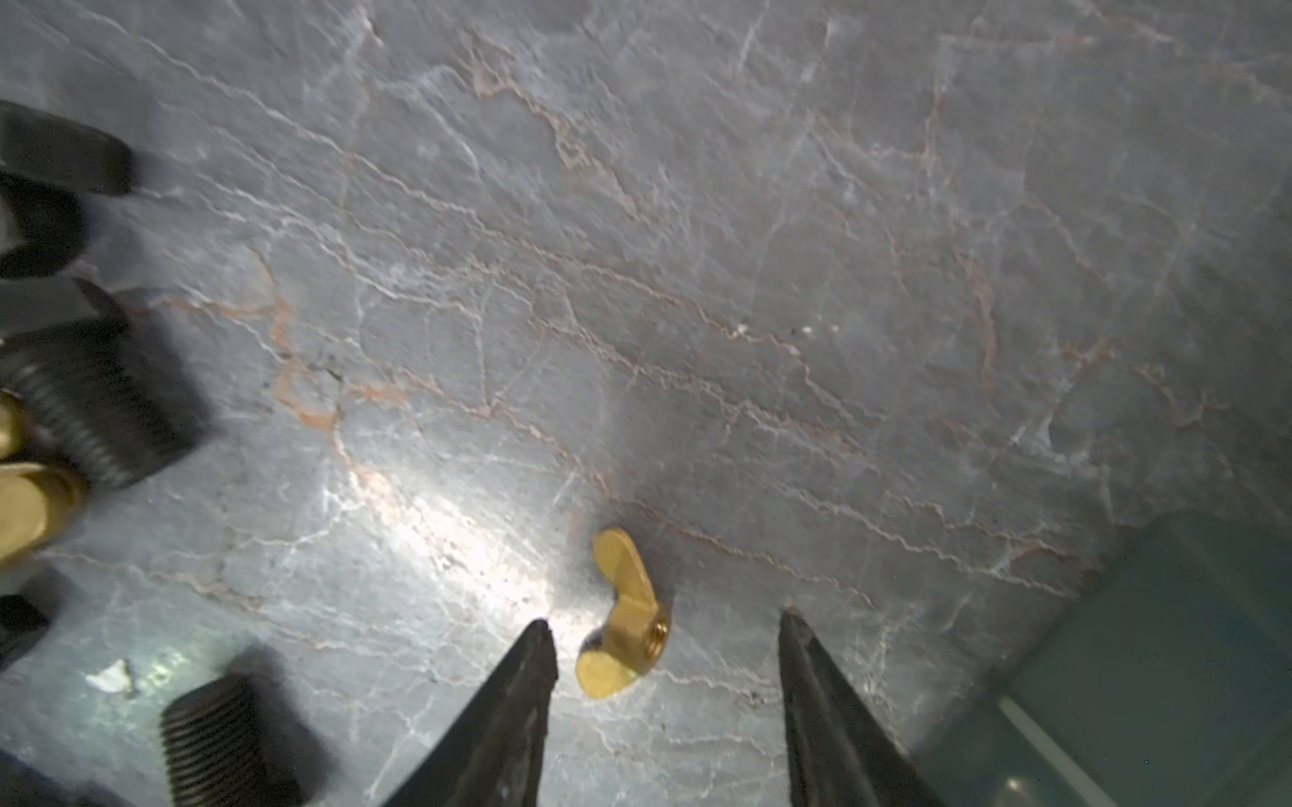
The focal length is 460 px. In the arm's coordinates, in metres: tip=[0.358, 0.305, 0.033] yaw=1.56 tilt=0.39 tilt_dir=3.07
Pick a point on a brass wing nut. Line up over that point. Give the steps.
Brass wing nut: at (624, 613)
Spot straight below the gripper: (672, 601)
Offset right in the picture ≈ -0.012 m
Offset up in the picture ≈ 0.002 m
Picture right, in the arm's axes = (cos(yaw), sin(yaw)) = (cos(1.56), sin(1.56)) = (0.011, 1.000)
Picture up, in the arm's axes = (-sin(yaw), cos(yaw)) = (-1.000, 0.011)
Move = offset right * picture right + offset up * picture up = -0.012 * (0.011, 1.000) + 0.002 * (-1.000, 0.011) = (-0.002, -0.012) m
Goal = tip + move = (0.358, 0.305) + (-0.002, -0.012) = (0.356, 0.293) m
Distance to move = sqrt((-0.002)^2 + (-0.012)^2) = 0.012 m
Lined up before the move (within 0.02 m)? 0.012 < 0.02, so yes
